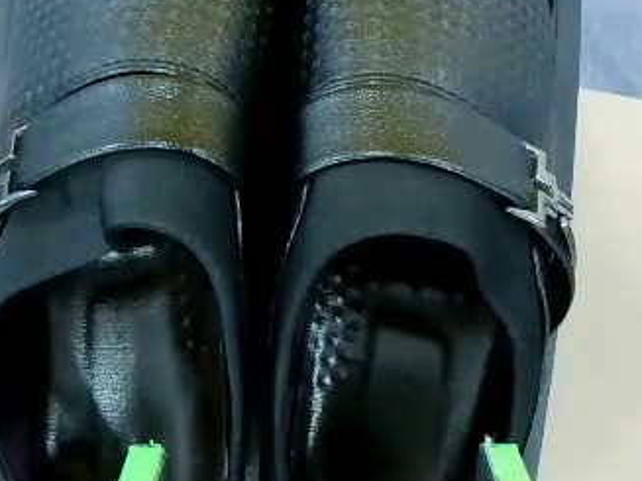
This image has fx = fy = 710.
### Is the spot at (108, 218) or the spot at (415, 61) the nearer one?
spot at (108, 218)

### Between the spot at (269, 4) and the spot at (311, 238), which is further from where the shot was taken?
spot at (269, 4)

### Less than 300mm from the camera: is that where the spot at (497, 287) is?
Yes.

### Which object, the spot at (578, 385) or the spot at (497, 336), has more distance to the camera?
spot at (578, 385)

